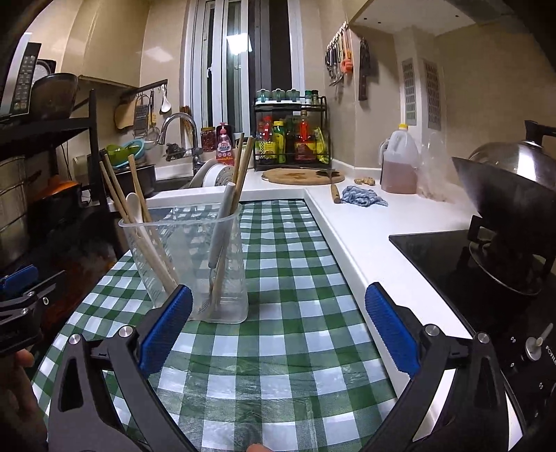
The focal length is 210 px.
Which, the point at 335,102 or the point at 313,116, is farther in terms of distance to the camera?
the point at 313,116

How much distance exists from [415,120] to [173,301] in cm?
90.8

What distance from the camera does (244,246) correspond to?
0.459 metres

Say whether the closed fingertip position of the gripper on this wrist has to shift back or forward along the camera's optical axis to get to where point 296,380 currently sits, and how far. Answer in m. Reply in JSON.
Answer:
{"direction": "forward", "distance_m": 0.055}

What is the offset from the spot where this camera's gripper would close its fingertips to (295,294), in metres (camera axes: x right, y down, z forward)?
(0.026, 0.066, 0.189)

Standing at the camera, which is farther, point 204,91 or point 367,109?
point 204,91

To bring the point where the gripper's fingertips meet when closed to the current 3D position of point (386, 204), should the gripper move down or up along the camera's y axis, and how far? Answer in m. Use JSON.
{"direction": "up", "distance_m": 0.099}

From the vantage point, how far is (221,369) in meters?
0.196

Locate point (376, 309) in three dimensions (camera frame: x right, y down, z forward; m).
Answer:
(0.050, 0.042, 0.095)

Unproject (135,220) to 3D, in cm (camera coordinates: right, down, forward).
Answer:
(-17.4, -0.8, 22.0)

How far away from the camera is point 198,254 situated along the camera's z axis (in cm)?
22.4

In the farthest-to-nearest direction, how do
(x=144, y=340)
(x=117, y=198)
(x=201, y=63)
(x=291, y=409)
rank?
(x=201, y=63)
(x=117, y=198)
(x=291, y=409)
(x=144, y=340)

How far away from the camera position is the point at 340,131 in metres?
0.901

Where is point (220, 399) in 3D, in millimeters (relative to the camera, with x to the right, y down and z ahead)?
(-59, 176, 161)

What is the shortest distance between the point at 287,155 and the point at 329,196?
0.593 metres

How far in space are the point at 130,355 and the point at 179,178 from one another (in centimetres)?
121.5

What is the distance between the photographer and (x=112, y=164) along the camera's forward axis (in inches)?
35.42

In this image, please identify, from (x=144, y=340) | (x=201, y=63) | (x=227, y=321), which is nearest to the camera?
(x=144, y=340)

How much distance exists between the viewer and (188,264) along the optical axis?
22.9 centimetres

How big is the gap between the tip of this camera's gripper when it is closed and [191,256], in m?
0.136

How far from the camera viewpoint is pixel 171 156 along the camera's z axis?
3.345 ft

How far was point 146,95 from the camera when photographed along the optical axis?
3.248ft

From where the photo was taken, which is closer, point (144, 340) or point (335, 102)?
point (144, 340)

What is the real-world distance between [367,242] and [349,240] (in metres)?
0.033

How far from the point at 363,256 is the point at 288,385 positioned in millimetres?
215

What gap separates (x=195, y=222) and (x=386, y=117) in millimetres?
850

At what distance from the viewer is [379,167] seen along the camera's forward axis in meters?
0.794
